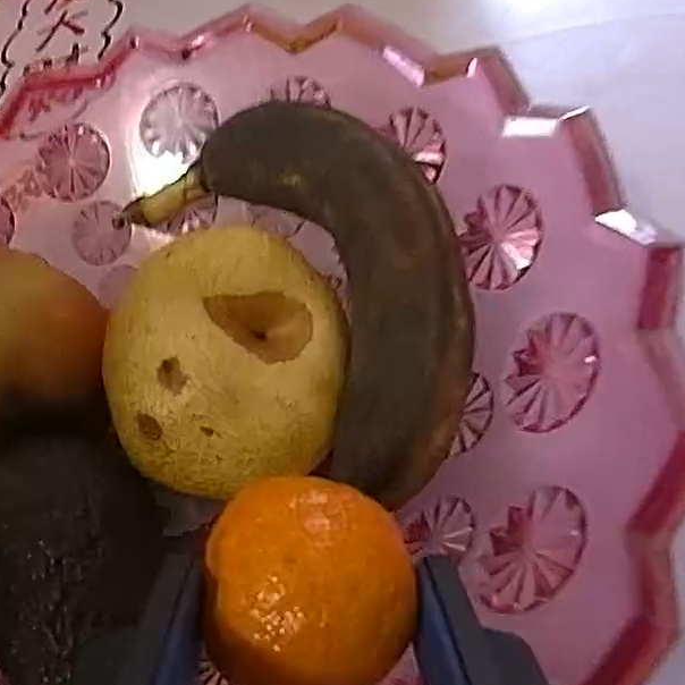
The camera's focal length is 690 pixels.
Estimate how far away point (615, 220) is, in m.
0.146
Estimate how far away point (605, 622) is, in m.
0.108
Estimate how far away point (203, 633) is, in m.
0.108
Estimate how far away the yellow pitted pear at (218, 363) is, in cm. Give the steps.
True size ≈ 6.0 cm
Edges: (102, 363), (345, 363)
Size in pixels = 345 - 102 = 243 px
Depth = focal length × true size / size in pixels = 690 × 6.0 / 243 = 17.0 cm
